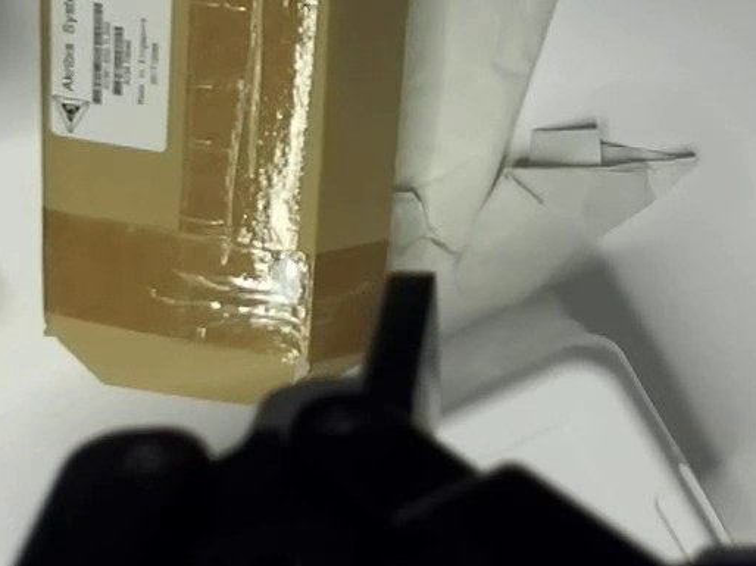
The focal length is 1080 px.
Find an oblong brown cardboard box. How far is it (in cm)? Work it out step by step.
Location: (234, 43)
Edges: (43, 30), (405, 30)
Size in the image = 405 - 43 = 362 px
Actual size ≈ 14.4 cm
Distance = focal length * actual size / size in the image = 1080 * 14.4 / 362 = 43.0 cm
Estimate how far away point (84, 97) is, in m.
0.439
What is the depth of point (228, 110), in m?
0.433
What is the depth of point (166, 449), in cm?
10.7
